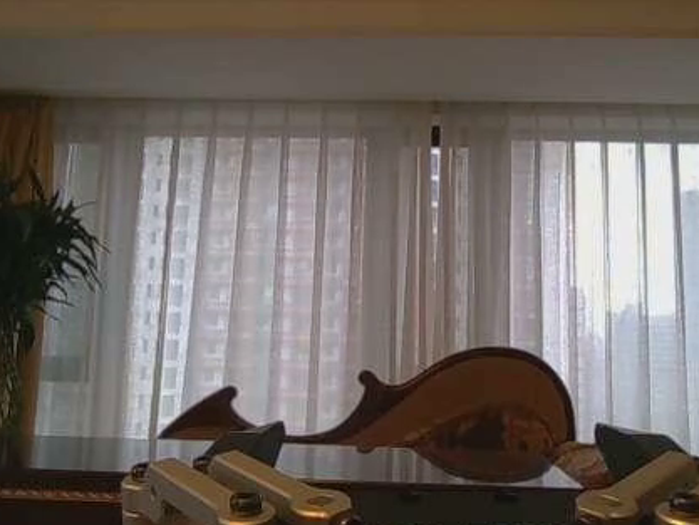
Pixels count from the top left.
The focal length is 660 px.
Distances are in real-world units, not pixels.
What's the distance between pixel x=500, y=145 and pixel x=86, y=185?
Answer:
about 2.19 meters
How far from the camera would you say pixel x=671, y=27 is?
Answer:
about 2.39 meters
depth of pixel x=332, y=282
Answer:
about 3.34 meters
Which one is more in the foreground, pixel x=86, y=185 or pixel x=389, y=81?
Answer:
pixel x=389, y=81
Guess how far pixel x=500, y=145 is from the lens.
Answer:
about 3.39 meters
